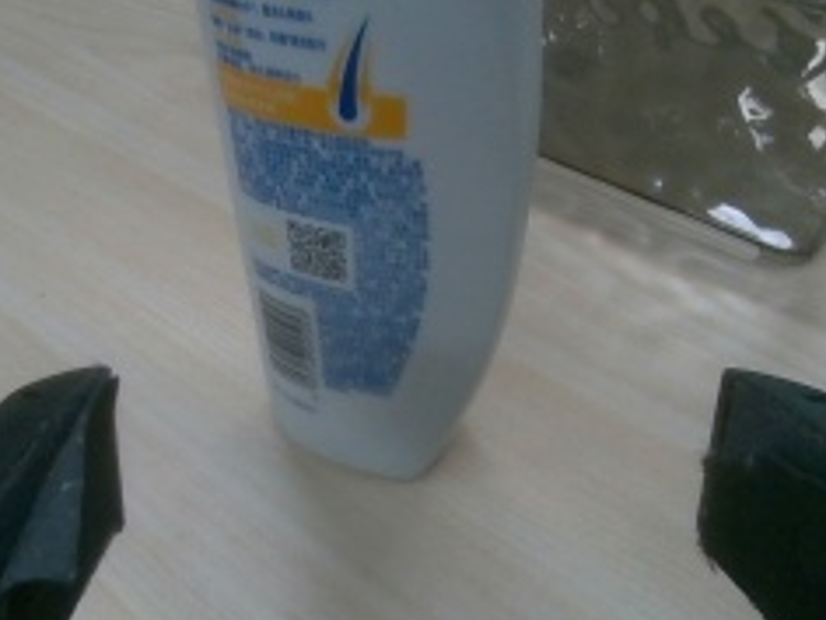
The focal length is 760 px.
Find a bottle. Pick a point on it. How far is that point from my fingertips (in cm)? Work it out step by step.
Where the fingertips would meet: at (398, 398), depth ≈ 11.2 cm
Bottle: at (372, 29), depth ≈ 11.1 cm
Ahead = object depth − fingertip depth = 11.1 − 11.2 = -0.1 cm
Right of the fingertips ≈ -0.4 cm
Down from the fingertips ≈ -5.4 cm
Distance = √(ahead² + right² + down²) = √((-0.1)² + (-0.4)² + (-5.4)²) = 5.4 cm
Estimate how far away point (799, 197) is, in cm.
22.2
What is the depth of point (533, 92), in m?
0.121
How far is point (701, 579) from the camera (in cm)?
16.9
